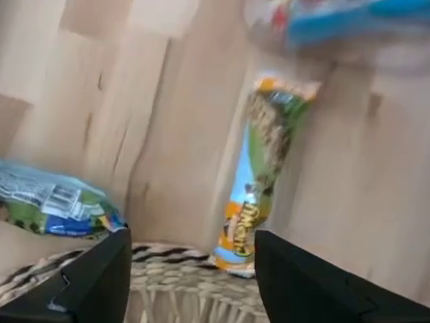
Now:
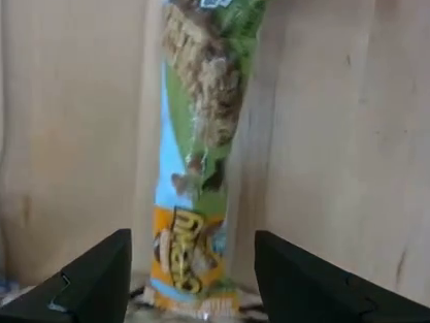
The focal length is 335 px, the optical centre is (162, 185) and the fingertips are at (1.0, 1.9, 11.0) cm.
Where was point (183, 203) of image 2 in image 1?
[249, 200]
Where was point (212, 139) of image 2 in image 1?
[272, 168]
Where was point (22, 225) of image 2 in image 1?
[140, 201]
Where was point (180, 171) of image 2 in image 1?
[250, 182]
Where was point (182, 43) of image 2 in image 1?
[261, 115]
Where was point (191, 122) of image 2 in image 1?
[262, 156]
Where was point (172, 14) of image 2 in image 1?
[256, 100]
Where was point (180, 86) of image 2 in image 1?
[258, 136]
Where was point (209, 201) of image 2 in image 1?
[264, 201]
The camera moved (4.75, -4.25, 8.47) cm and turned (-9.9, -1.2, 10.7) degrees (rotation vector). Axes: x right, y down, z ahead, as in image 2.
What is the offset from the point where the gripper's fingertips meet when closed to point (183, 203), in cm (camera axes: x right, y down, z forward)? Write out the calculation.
Same point in image 1: (249, 200)
Lens distortion: small
Corrected for the turn = (249, 200) rotated by (9.9, 1.2, -10.7) degrees = (253, 125)
Shift in y = 125 − 203 = -78 px
Pixels from centre = 125 − 185 = -60 px
Depth = (focal length × move down − pixels from centre × move ahead) ÷ shift = (335 × (-4.25) − (-60) × 8.47) ÷ (-78) = (-1423.75 − (-508.2)) ÷ (-78) = -915.55 ÷ (-78) = 11.7 cm
Right of the camera = (x − centre x) × depth ÷ focal length = (183 − 162) × 11.7 ÷ 335 = 0.7 cm
Down from the camera = (y − centre y) × depth ÷ focal length = (203 − 185) × 11.7 ÷ 335 = 0.6 cm
Offset = (right, down, depth) − fingertips = (0.7, 0.6, 11.7) − (1.0, 1.9, 11.0) = (-0.3, -1.3, 0.7) cm
Is that point where the fingertips would close? maybe
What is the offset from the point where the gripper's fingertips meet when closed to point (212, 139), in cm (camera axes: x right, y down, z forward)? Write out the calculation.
Same point in image 1: (272, 168)
Lens distortion: small
Corrected for the turn = (272, 168) rotated by (9.9, 1.2, -10.7) degrees = (272, 87)
Shift in x = 272 − 212 = 60 px
Pixels from centre = 272 − 162 = 110 px
Depth = (focal length × move right − pixels from centre × move ahead) ÷ shift = (335 × 4.75 − 110 × 8.47) ÷ 60 = (1591.25 − 931.7) ÷ 60 = 659.55 ÷ 60 = 11.0 cm
Right of the camera = (x − centre x) × depth ÷ focal length = (212 − 162) × 11.0 ÷ 335 = 1.6 cm
Down from the camera = (y − centre y) × depth ÷ focal length = (139 − 185) × 11.0 ÷ 335 = -1.5 cm
Offset = (right, down, depth) − fingertips = (1.6, -1.5, 11.0) − (1.0, 1.9, 11.0) = (0.6, -3.4, 0.0) cm
Is that point where the fingertips would close? no
